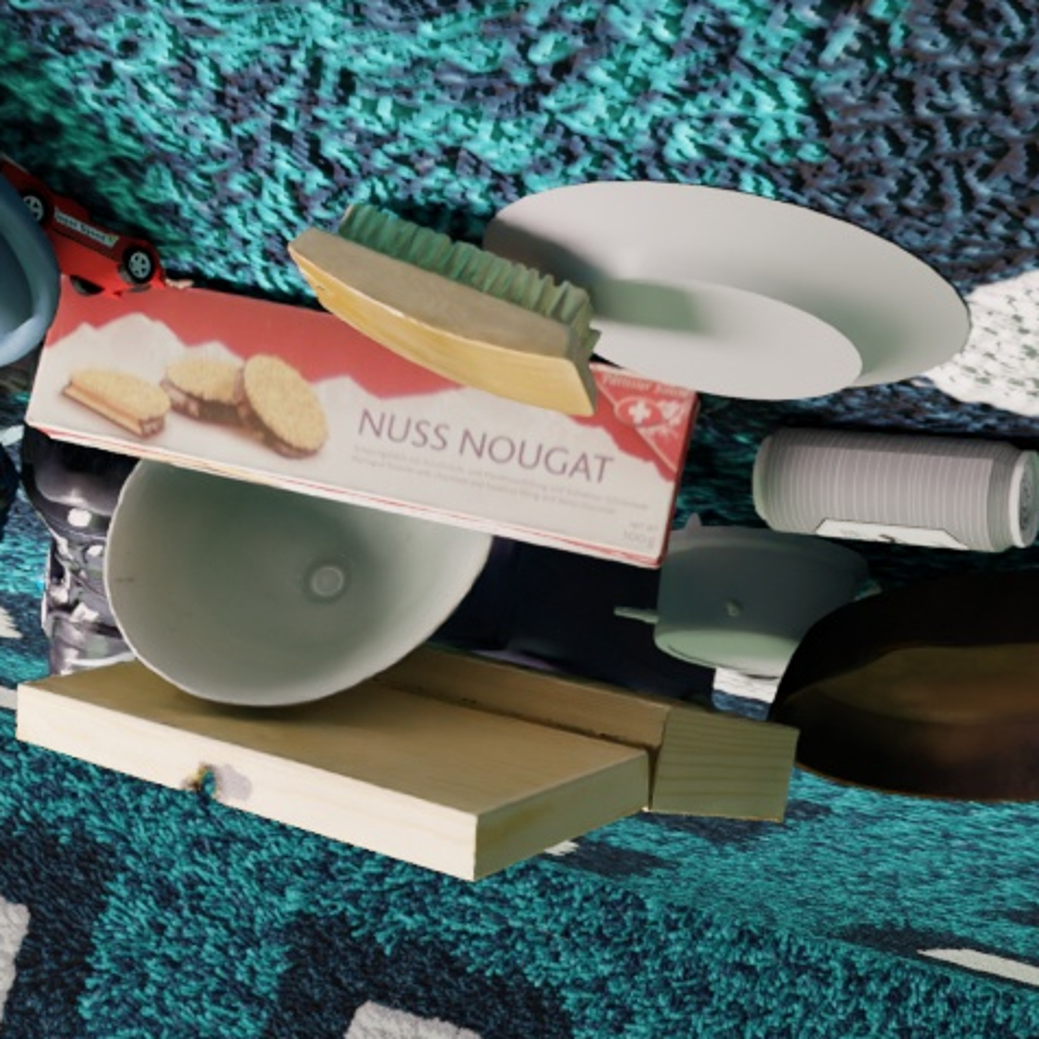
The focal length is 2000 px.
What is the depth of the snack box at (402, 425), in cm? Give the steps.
Opposite edges: (42, 345), (678, 481)
True size ≈ 27.1 cm
Size in pixels = √((678 - 42)² + (481 - 345)²) = 650 px
Distance from the camera = focal length · true size / size in pixels = 2000 · 27.1 / 650 = 83.4 cm
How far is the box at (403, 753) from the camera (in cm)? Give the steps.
Opposite edges: (112, 664), (783, 817)
True size ≈ 30.4 cm
Size in pixels = √((783 - 112)² + (817 - 664)²) = 688 px
Distance from the camera = focal length · true size / size in pixels = 2000 · 30.4 / 688 = 88.4 cm
